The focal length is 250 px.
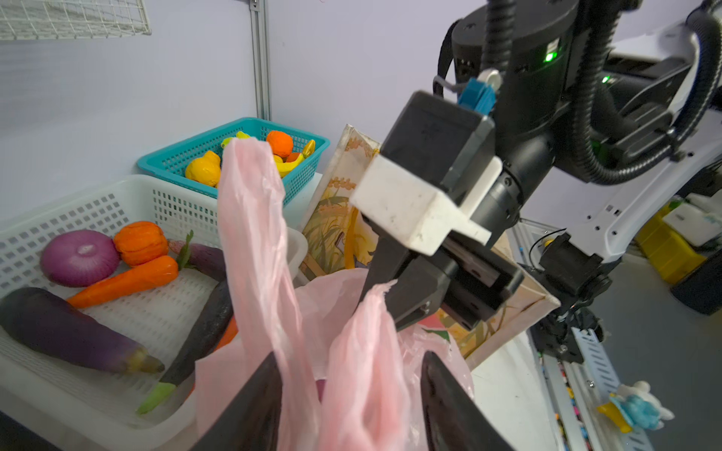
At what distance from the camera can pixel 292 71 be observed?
69.6 centimetres

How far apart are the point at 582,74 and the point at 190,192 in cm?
48.1

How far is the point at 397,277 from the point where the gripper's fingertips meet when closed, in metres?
0.07

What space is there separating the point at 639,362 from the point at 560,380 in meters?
0.17

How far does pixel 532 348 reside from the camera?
419mm

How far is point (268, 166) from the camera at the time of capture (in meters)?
0.10

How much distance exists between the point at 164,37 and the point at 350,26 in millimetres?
384

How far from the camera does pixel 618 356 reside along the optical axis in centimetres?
43.3

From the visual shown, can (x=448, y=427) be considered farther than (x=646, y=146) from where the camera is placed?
No

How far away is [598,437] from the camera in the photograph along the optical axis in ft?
1.10

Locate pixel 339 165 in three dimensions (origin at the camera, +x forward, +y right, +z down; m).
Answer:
(0.388, -0.023, -0.082)

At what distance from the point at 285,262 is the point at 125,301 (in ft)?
1.35

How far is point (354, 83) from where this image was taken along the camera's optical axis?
666 millimetres

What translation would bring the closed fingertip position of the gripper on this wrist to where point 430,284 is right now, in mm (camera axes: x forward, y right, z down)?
(48, 43, -18)

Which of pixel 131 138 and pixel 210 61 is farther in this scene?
pixel 210 61

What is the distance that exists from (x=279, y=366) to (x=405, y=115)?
0.09 meters

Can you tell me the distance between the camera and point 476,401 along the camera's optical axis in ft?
1.12

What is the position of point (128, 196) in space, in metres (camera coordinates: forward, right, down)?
(0.425, -0.379, -0.040)

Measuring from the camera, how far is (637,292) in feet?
1.85

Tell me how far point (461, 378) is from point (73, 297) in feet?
1.56

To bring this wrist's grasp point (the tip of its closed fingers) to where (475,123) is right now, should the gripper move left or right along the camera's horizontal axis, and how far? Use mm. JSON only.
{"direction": "right", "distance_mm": 39}

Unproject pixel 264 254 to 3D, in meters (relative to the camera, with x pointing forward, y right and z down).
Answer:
(0.090, -0.032, 0.011)

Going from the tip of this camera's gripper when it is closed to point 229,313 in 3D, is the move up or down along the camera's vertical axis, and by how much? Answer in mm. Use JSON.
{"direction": "down", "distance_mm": 65}

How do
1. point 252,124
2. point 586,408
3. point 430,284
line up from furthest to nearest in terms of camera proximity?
point 252,124
point 586,408
point 430,284

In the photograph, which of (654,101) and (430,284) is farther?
(654,101)

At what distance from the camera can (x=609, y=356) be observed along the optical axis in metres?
0.43

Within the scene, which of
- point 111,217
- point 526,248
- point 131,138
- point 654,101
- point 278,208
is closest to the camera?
point 278,208
